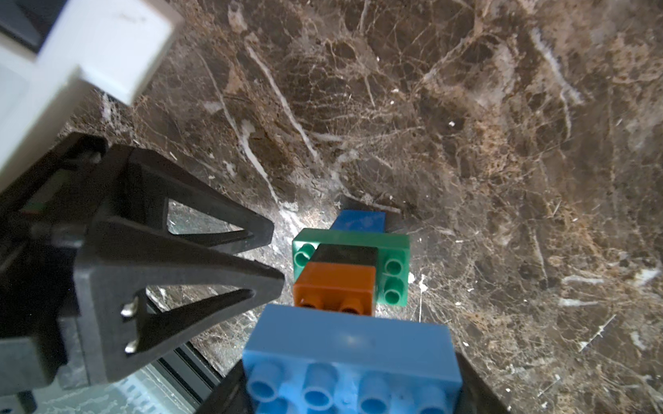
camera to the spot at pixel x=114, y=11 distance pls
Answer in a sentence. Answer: The spot at pixel x=114, y=11 appears at a camera distance of 0.078 metres.
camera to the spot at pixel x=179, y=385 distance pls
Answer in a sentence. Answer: The spot at pixel x=179, y=385 appears at a camera distance of 0.293 metres.
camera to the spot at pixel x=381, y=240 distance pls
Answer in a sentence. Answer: The spot at pixel x=381, y=240 appears at a camera distance of 0.139 metres.
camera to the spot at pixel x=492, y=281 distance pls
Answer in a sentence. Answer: The spot at pixel x=492, y=281 appears at a camera distance of 0.182 metres.
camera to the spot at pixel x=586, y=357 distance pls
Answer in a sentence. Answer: The spot at pixel x=586, y=357 appears at a camera distance of 0.178 metres.
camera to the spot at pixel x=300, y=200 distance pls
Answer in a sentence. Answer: The spot at pixel x=300, y=200 appears at a camera distance of 0.204 metres.
